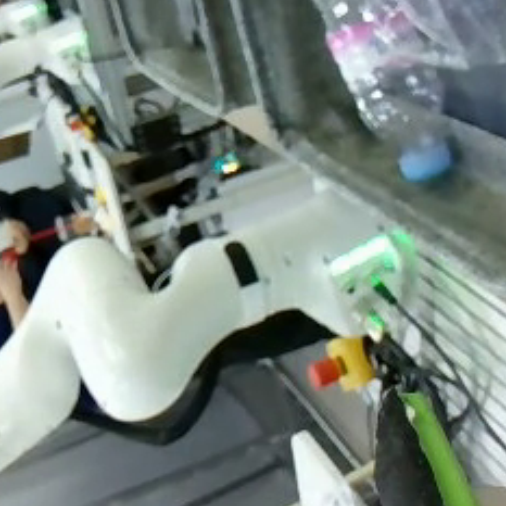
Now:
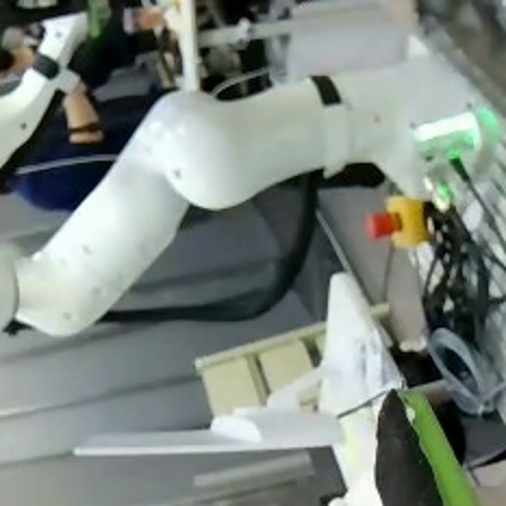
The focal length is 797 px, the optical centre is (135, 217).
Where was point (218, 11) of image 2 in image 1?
[147, 205]
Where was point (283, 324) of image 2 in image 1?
[276, 503]
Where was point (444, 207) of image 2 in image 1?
[378, 337]
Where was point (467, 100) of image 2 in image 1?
[377, 223]
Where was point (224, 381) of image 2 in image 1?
out of view
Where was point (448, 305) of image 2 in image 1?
hidden
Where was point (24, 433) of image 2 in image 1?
out of view
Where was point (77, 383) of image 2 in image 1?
out of view
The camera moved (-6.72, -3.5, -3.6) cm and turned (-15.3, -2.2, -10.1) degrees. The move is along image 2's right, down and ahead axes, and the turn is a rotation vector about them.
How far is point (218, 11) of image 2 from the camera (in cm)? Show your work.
In image 1: (147, 205)
Lens distortion: too large to triangulate
Depth: about 259.3 cm
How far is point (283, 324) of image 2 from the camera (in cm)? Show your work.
In image 1: (276, 503)
Lens distortion: too large to triangulate
Depth: about 409.2 cm
